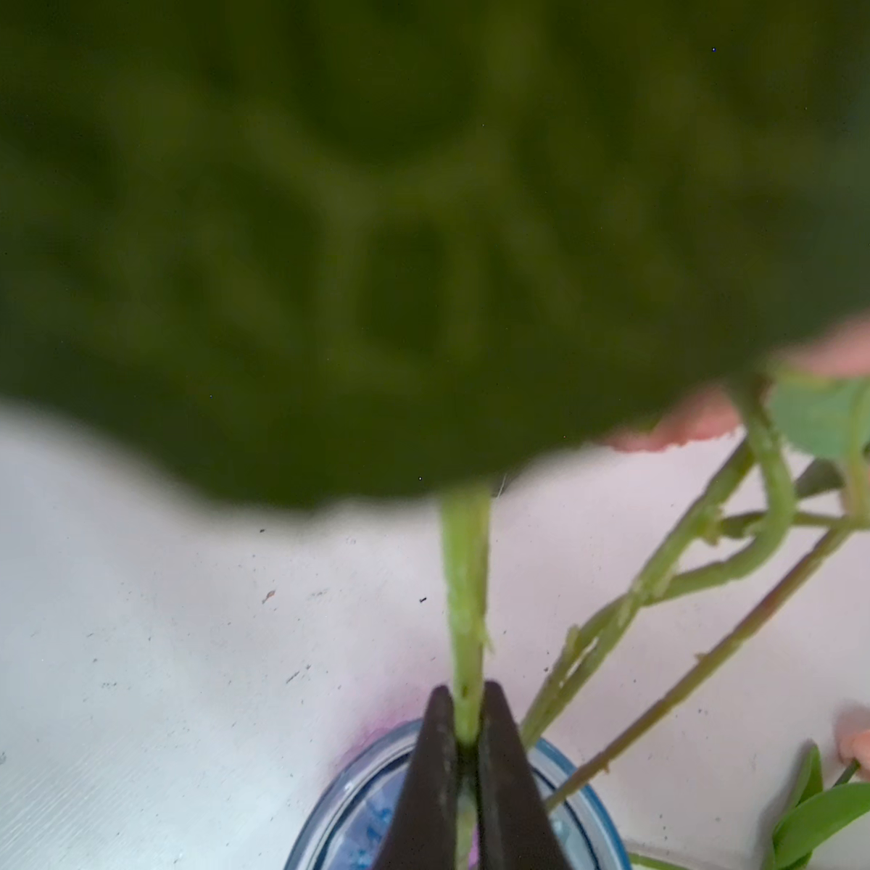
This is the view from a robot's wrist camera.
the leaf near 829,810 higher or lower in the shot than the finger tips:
lower
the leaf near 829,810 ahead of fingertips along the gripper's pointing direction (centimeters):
13
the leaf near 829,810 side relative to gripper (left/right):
right
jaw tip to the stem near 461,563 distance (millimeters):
35
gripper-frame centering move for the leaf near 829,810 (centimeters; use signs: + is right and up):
26, -28
